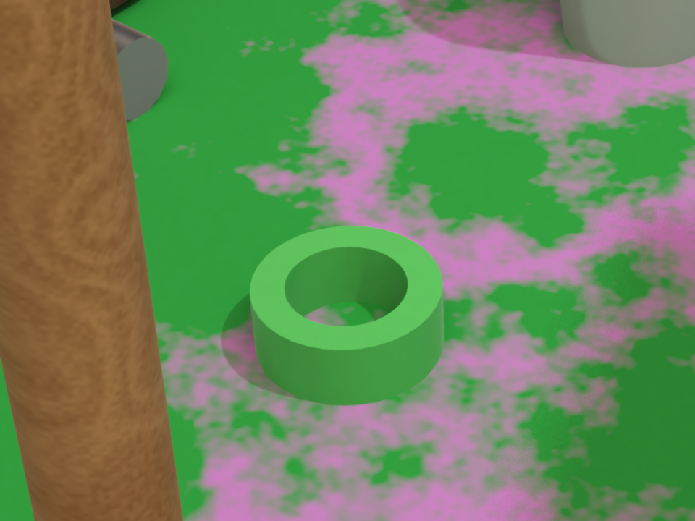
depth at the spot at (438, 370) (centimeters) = 51.8
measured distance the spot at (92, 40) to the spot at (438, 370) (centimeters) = 29.6
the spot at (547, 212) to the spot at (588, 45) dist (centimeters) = 8.1
